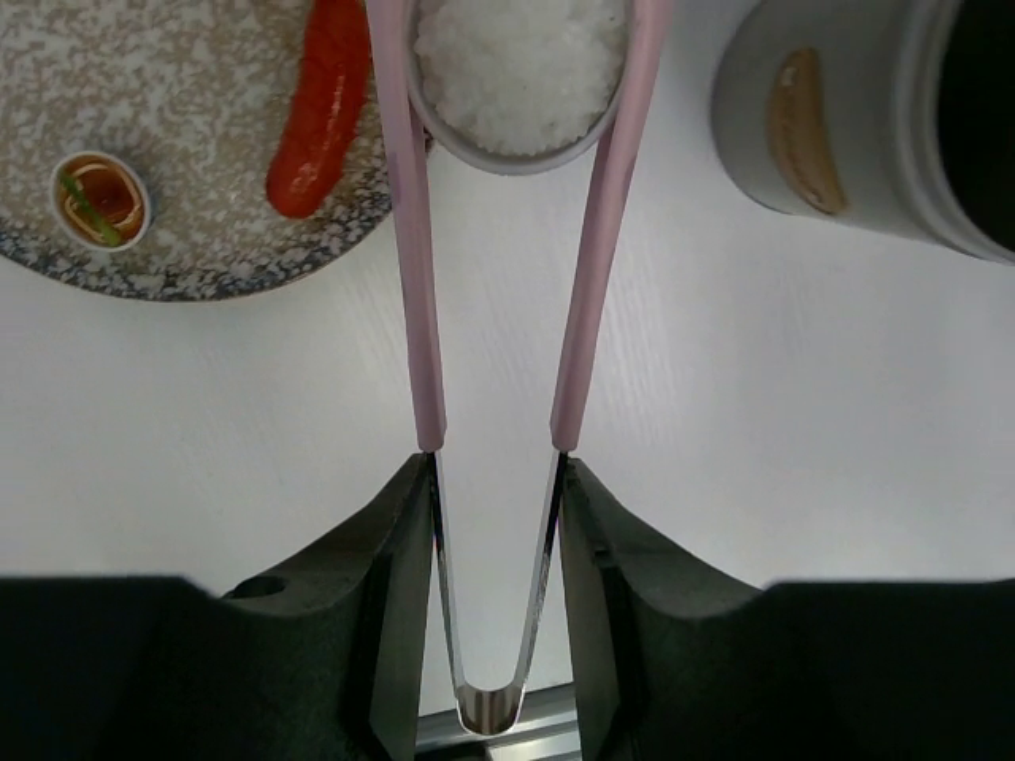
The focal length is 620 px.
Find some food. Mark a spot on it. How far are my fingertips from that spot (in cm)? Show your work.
Where the fingertips would meet: pixel (501, 466), depth ≈ 14.9 cm
Food: pixel (329, 99), depth ≈ 25.0 cm
Forward = object depth − fingertip depth = 25.0 − 14.9 = 10.1 cm
Right of the fingertips ≈ -7.2 cm
Down from the fingertips ≈ -13.7 cm
Total distance = √(forward² + right² + down²) = √(10.1² + (-7.2)² + (-13.7)²) = 18.5 cm
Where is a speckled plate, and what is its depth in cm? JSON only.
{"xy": [170, 86], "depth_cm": 27.0}
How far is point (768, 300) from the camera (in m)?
0.32
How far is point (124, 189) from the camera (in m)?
0.27
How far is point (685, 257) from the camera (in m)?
0.31
